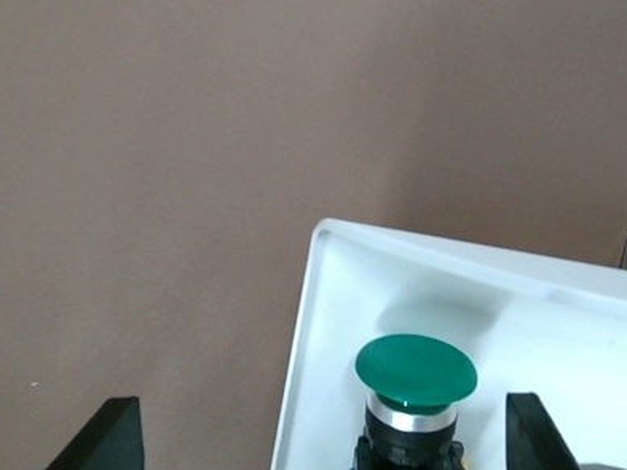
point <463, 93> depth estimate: 27.6 centimetres
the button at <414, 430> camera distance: 18.9 centimetres
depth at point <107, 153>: 29.1 centimetres
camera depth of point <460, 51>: 27.2 centimetres
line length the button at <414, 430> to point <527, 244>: 13.7 centimetres
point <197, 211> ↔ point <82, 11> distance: 10.3 centimetres
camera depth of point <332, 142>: 28.5 centimetres
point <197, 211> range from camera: 29.5 centimetres
